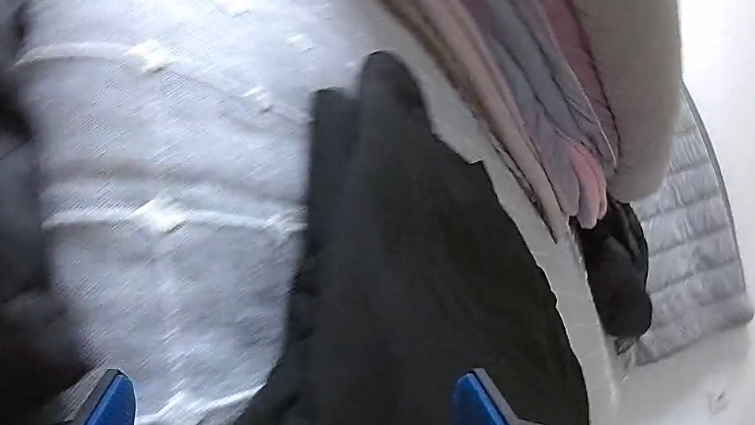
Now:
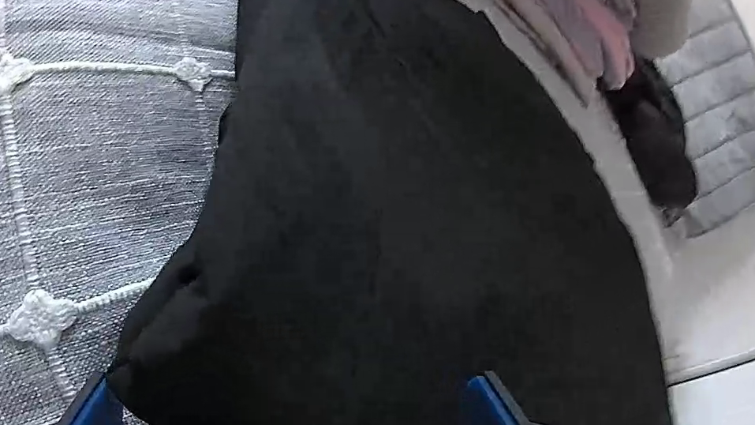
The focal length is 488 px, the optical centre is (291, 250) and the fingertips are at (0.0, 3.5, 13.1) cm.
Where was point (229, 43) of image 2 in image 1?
[303, 198]
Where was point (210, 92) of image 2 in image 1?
[291, 243]
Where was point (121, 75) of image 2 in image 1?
[236, 229]
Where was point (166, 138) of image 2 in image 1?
[262, 281]
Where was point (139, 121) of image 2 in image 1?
[246, 267]
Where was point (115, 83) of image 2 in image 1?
[233, 235]
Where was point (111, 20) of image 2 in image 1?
[230, 177]
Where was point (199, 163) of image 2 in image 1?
[280, 302]
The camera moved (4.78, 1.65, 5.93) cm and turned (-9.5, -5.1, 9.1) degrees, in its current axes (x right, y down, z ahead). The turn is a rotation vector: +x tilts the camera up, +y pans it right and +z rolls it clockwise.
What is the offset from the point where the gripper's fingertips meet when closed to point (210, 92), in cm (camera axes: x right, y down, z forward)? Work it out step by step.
Same point in image 1: (291, 243)
Lens distortion: small
Corrected for the turn = (291, 243) rotated by (9.5, 5.1, -9.1) degrees = (327, 158)
Disparity in x = 327 - 210 = 117 px
Pixels from centre = 327 - 291 = 36 px
Depth = (focal length * move right - pixels from centre * move ahead) / disparity = (488 * 4.78 - 36 * 5.93) / 117 = (2332.64 - 213.48) / 117 = 2119.16 / 117 = 18.1 cm
Right of the camera ~ -3.2 cm
Down from the camera ~ -6.2 cm
Offset = (right, down, depth) - fingertips = (-3.2, -6.2, 18.1) - (0.0, 3.5, 13.1) = (-3.2, -9.7, 5.0) cm
If I closed now, would that point be between the fingertips? no
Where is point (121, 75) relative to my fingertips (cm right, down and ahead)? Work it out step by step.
Same point in image 1: (236, 229)
Lens distortion: too large to triangulate
Estimated depth ~ 14.6 cm
Right of the camera ~ -5.6 cm
Down from the camera ~ -5.7 cm
Offset = (right, down, depth) - fingertips = (-5.6, -5.7, 14.6) - (0.0, 3.5, 13.1) = (-5.6, -9.2, 1.5) cm
If I closed now, would that point be between the fingertips? no
